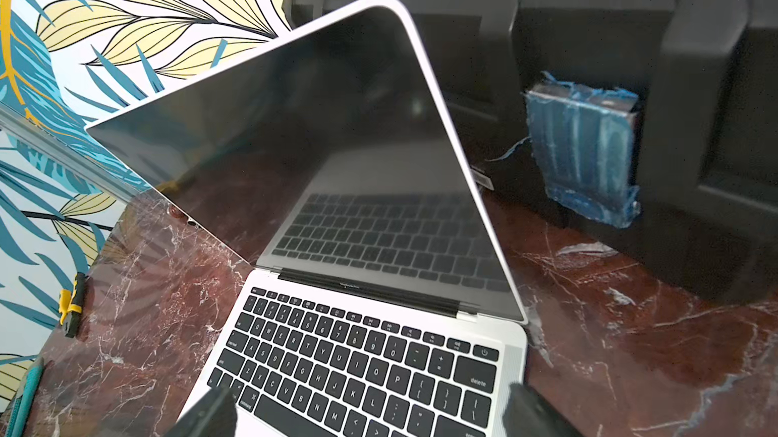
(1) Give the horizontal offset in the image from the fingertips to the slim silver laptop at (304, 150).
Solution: left by 3.4 cm
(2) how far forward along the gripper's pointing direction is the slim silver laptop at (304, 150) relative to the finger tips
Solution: approximately 10.4 cm
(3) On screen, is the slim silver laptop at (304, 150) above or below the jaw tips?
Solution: above
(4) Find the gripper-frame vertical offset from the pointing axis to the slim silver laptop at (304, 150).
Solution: up by 3.6 cm
